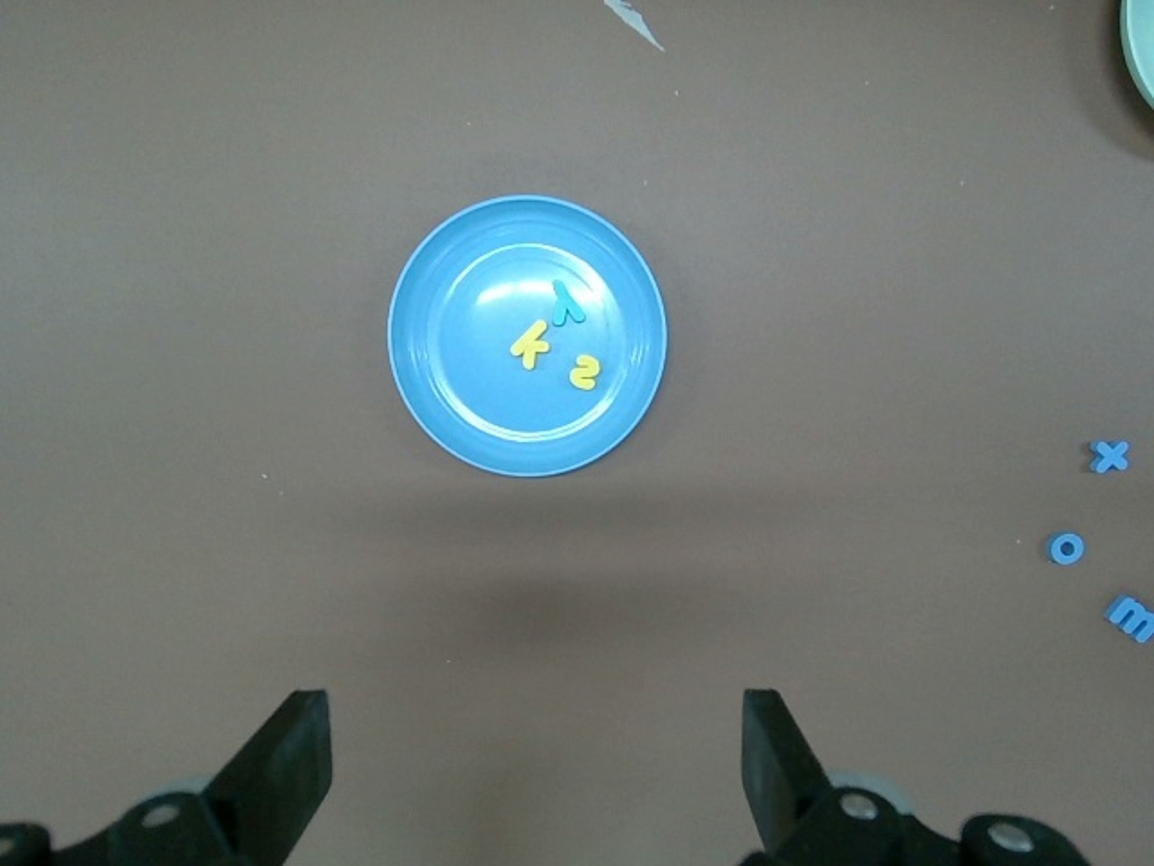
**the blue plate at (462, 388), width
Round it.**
0.20 m, roughly.

